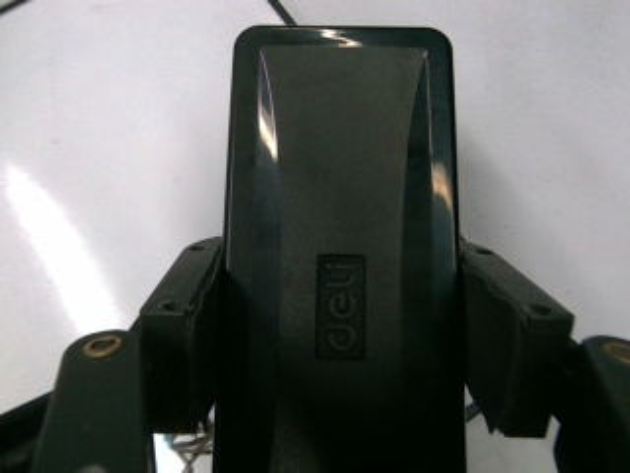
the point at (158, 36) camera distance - 15.3 centimeters
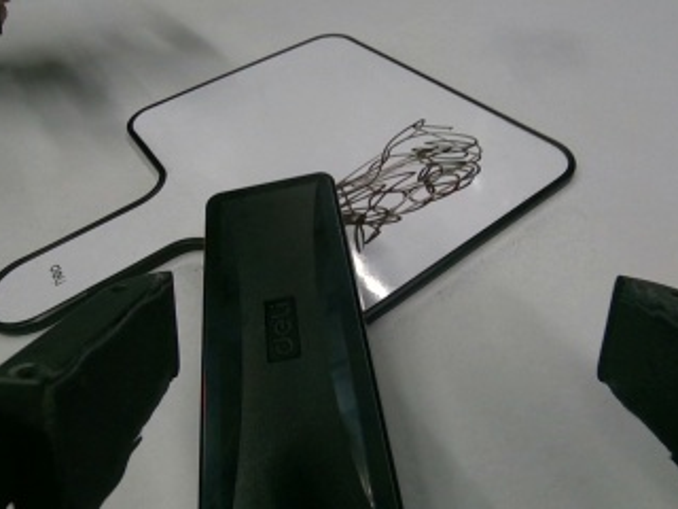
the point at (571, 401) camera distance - 14.6 centimeters
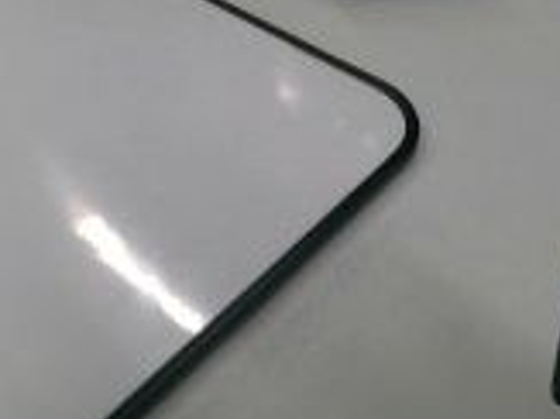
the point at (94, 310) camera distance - 15.4 centimeters
